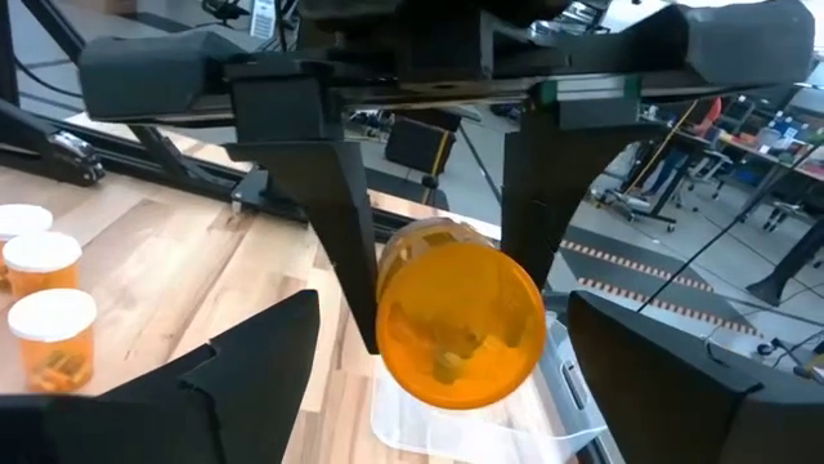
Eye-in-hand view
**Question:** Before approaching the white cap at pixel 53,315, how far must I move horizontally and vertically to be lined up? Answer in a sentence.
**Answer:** You point straight at the white cap at pixel 53,315 after moving 253 mm to the left and 94 mm down.

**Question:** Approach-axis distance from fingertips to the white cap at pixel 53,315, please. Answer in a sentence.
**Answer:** The fingertips would draw even with the white cap at pixel 53,315 after a forward move of 147 mm.

